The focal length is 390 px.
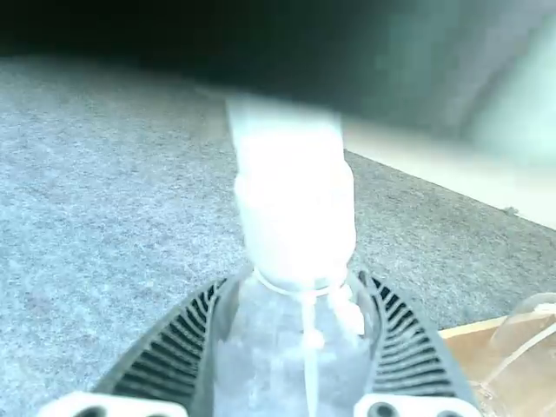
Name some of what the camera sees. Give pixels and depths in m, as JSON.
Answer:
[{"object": "bottle", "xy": [291, 374], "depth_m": 0.097}]

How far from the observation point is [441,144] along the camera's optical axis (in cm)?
44.6

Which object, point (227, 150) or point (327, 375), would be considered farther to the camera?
point (227, 150)

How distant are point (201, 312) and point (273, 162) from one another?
0.050 metres

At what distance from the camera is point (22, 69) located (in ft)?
1.877

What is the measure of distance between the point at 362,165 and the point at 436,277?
0.186 m

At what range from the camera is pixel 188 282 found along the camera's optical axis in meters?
0.295

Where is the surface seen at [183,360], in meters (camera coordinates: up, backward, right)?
(-0.035, -0.090, -0.024)

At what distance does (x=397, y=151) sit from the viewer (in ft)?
1.564

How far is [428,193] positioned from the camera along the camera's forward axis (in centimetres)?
44.5

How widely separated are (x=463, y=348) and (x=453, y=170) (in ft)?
0.836

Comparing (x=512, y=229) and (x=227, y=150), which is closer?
(x=512, y=229)

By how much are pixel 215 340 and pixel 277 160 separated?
0.170 feet

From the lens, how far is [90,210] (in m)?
0.345

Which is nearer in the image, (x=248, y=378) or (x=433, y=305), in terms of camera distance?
(x=248, y=378)

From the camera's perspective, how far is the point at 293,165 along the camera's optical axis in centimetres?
7.5

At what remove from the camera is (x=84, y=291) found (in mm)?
275

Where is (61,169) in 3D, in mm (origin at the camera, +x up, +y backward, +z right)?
(39, -388, -224)
